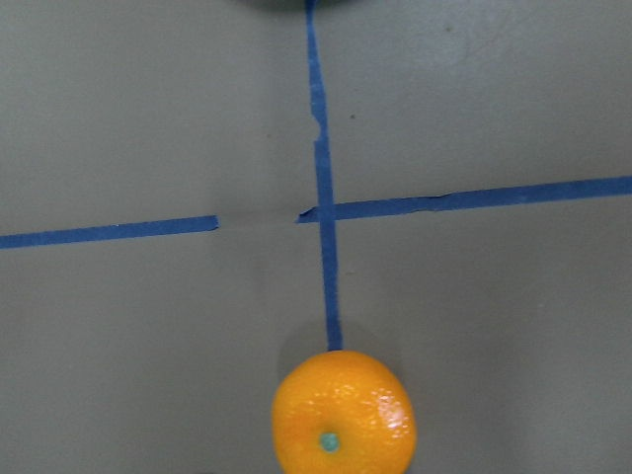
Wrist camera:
**Question:** Let me know the depth of the spot at x=211, y=453. (Unit: centimetres) Roughly is fine.
**Answer:** About 29 cm.

**Question:** Could you estimate how far the spot at x=498, y=117 is from the camera? (Unit: centimetres) Roughly is fine.
**Answer:** The depth is 26 cm.

**Question:** Give the 3D distance separating the spot at x=318, y=281 and the spot at x=494, y=455. (Unit: centimetres) Roughly is fine.
**Answer:** ~14 cm

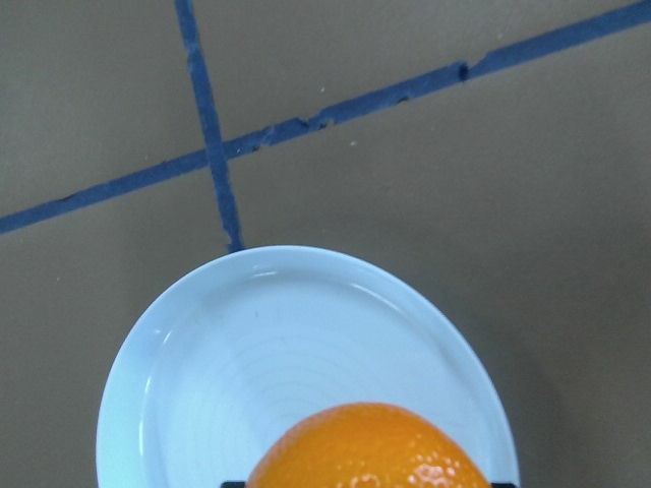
**Question:** Let me know the depth of the spot at x=69, y=414. (Unit: centimetres) Roughly is fine.
**Answer:** About 26 cm.

**Question:** Could you estimate how far the spot at x=221, y=214 is from the camera? (Unit: centimetres) Roughly is fine.
**Answer:** The depth is 24 cm.

**Question:** Give the 3D distance separating the spot at x=221, y=214 and the spot at x=69, y=414. (Unit: centimetres) Roughly is fine.
**Answer:** ~14 cm

